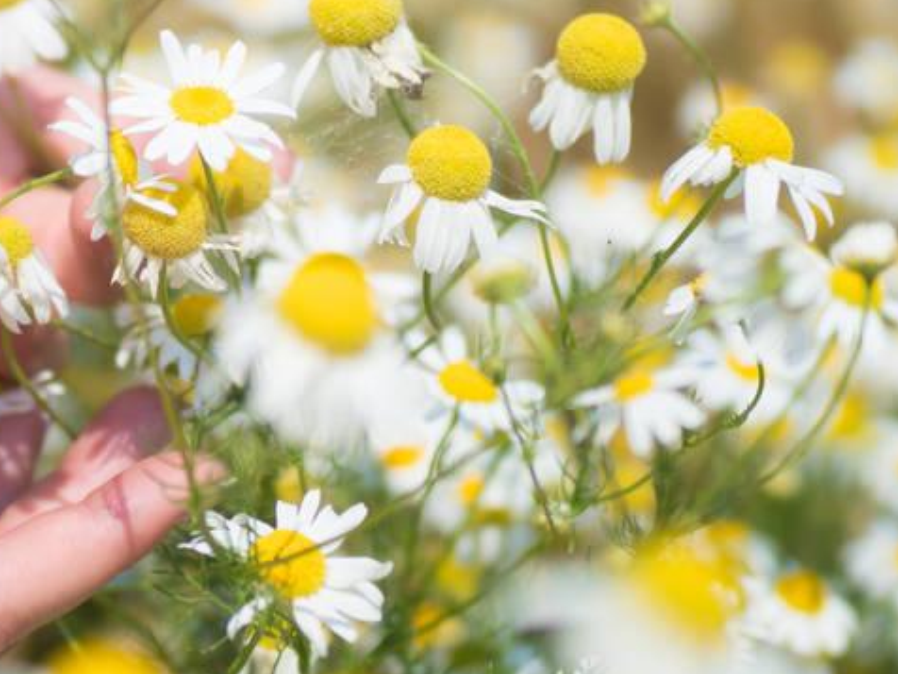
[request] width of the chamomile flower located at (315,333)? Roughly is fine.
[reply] 3 centimeters.
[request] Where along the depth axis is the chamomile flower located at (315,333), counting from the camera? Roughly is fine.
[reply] 38 centimeters.
